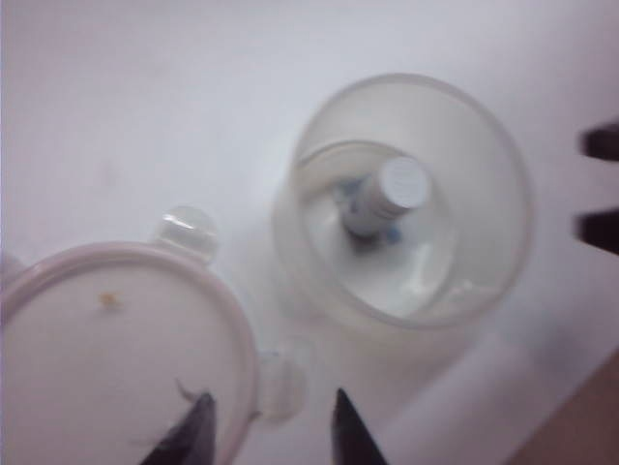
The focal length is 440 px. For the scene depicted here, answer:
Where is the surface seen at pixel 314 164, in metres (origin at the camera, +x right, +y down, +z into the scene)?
(-0.002, -0.050, 0.318)

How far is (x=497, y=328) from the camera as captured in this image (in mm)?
332

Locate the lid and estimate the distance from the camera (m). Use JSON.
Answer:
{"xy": [117, 354], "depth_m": 0.250}

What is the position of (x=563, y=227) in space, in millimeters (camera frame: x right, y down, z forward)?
(208, -5, 374)

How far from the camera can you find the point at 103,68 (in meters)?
0.288

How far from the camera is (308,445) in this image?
0.273 m

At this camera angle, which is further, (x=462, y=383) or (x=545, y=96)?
(x=545, y=96)

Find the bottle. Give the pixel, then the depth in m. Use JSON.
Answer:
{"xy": [386, 197], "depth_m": 0.256}

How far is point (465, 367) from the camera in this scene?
12.45 inches

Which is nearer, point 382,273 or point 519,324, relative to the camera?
point 382,273

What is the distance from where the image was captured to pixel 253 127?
311 mm

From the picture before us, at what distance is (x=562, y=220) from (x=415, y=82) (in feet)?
0.652

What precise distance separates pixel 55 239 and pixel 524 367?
331 mm

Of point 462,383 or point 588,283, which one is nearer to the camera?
point 462,383

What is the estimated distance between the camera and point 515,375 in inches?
12.86

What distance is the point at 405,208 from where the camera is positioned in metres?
0.258

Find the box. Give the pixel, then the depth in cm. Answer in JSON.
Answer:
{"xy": [405, 203], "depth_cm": 25.5}

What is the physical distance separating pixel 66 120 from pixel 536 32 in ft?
1.357

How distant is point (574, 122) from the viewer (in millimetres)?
409

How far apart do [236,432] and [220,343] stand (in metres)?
0.052
